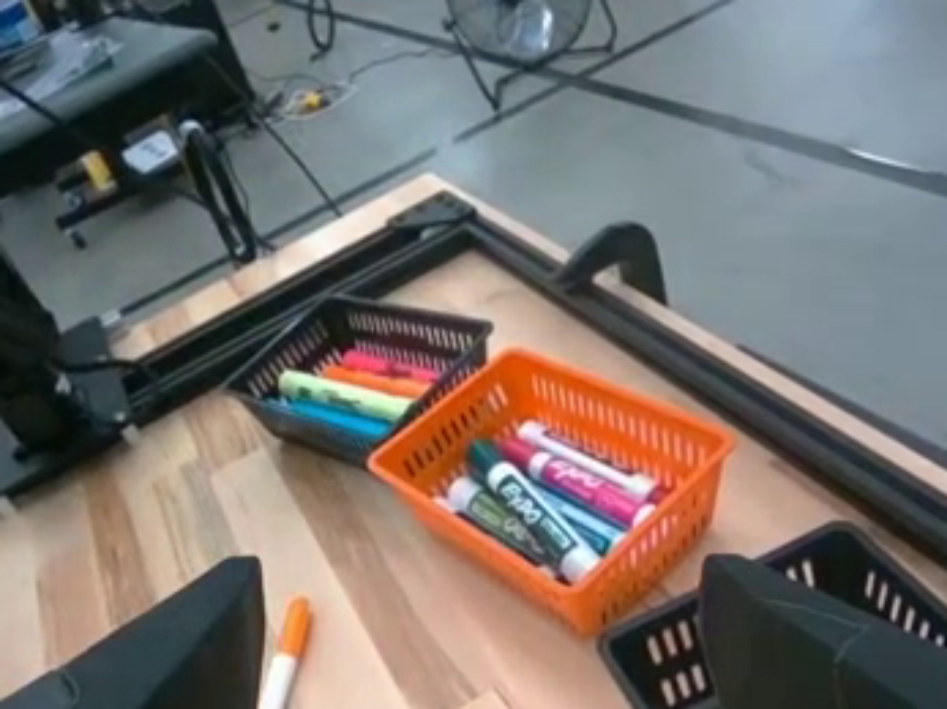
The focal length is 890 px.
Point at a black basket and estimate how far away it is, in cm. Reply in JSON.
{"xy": [438, 342], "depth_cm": 57.5}
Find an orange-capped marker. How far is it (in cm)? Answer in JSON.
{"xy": [293, 642], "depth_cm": 45.4}
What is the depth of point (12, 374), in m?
0.63
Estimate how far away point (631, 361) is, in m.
0.55
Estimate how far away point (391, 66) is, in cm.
414.1
